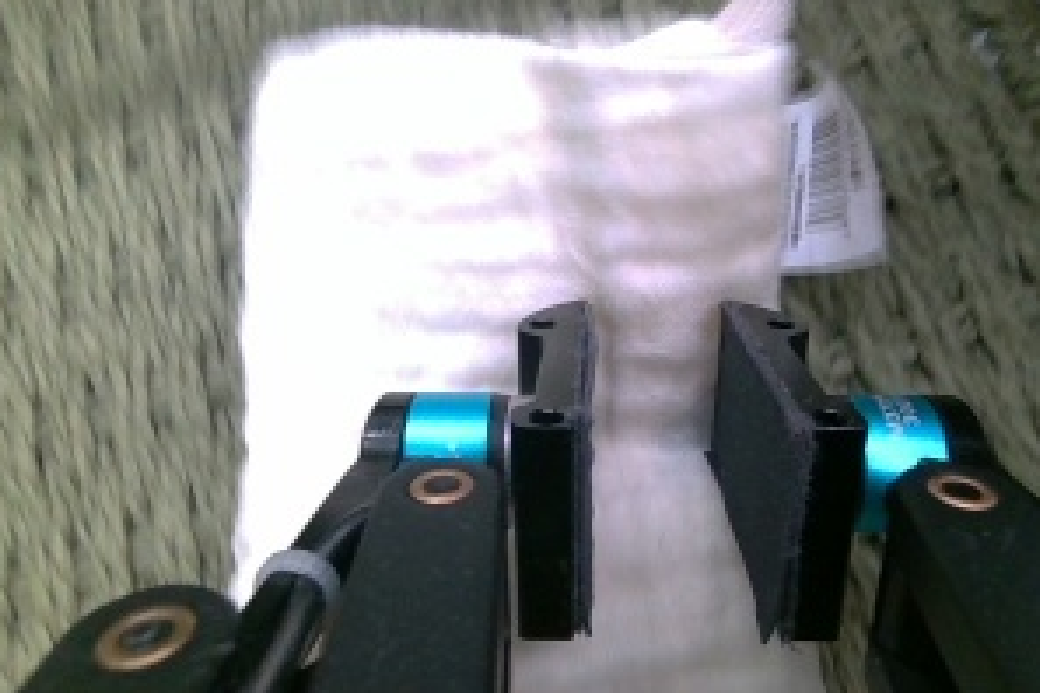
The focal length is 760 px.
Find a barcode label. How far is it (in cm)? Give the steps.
Pixel: (831, 180)
Endpoints: (789, 178), (877, 178)
Span in the image = 877 - 789 = 88 px
Physical span: about 1.4 cm
Distance from the camera = focal length * physical span / span in the image = 760 * 1.4 / 88 = 12.1 cm
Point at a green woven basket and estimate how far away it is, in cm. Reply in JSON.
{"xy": [12, 267], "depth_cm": 14.2}
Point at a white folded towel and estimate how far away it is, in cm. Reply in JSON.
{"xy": [400, 215], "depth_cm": 13.1}
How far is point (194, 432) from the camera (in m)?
0.127
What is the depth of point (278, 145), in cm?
13.9
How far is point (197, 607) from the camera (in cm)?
5.9
